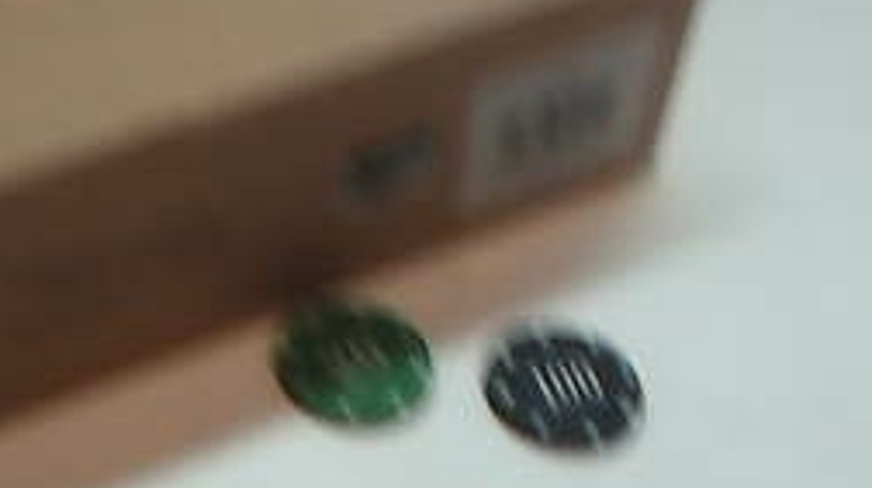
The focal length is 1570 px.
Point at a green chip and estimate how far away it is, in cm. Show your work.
Position in the image: (354, 361)
Edges: (278, 346), (430, 383)
Apparent size = sqrt((430 - 278)^2 + (383 - 346)^2) = 156 px
Real size: about 3.7 cm
Depth = focal length * real size / apparent size = 1570 * 3.7 / 156 = 37.2 cm
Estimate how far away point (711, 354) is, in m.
0.387
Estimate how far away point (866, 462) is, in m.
0.369
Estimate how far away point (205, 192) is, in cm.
33.9
